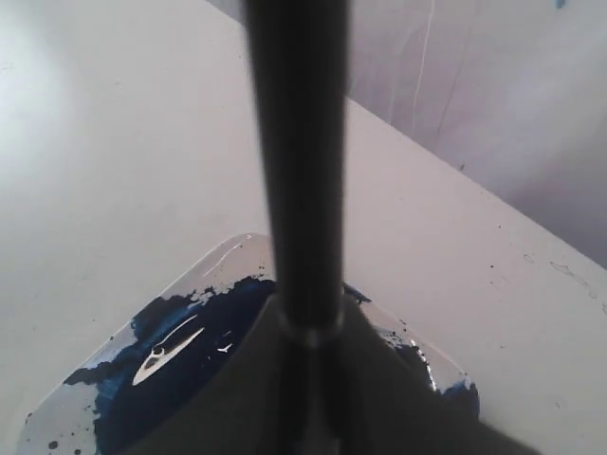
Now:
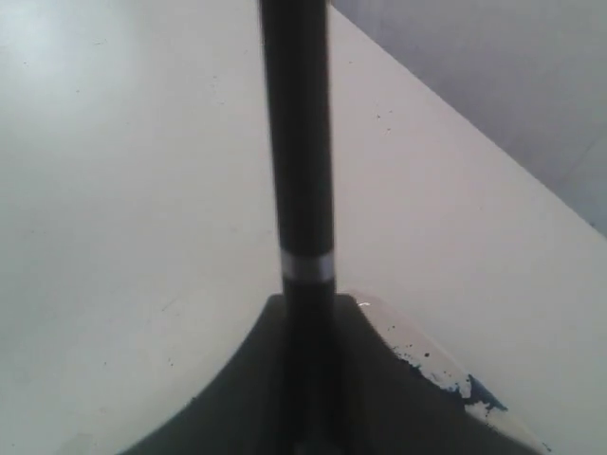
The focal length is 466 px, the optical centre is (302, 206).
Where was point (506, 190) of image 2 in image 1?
[378, 139]
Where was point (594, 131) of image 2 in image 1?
[441, 79]
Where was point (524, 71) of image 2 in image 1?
[383, 38]
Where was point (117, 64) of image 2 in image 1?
[20, 79]
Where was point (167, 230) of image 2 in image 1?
[80, 213]
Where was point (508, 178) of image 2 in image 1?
[380, 130]
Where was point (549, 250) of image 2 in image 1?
[413, 181]
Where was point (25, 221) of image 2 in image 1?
out of view
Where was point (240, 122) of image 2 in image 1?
[141, 114]
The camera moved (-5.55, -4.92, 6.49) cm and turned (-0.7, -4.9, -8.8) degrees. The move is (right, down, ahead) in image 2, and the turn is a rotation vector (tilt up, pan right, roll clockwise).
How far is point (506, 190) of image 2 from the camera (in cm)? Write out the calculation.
Match in image 1: (378, 139)
Lens distortion: small
With the camera's turn undone = (378, 139) rotated by (0.7, 4.9, 8.8) degrees = (430, 148)
Shift in x = 430 - 506 = -76 px
Pixels from centre = 430 - 302 = 128 px
Depth = (focal length × move right - pixels from centre × move ahead) / shift = (466 × (-5.55) - 128 × 6.49) / (-76) = (-2586.3 - 830.72) / (-76) = -3417.02 / (-76) = 45.0 cm
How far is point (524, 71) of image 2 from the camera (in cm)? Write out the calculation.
Match in image 1: (383, 38)
Lens distortion: small
With the camera's turn undone = (383, 38) rotated by (0.7, 4.9, 8.8) degrees = (451, 46)
Shift in x = 451 - 524 = -73 px
Pixels from centre = 451 - 302 = 149 px
Depth = (focal length × move right - pixels from centre × move ahead) / shift = (466 × (-5.55) - 149 × 6.49) / (-73) = (-2586.3 - 967.01) / (-73) = -3553.31 / (-73) = 48.7 cm
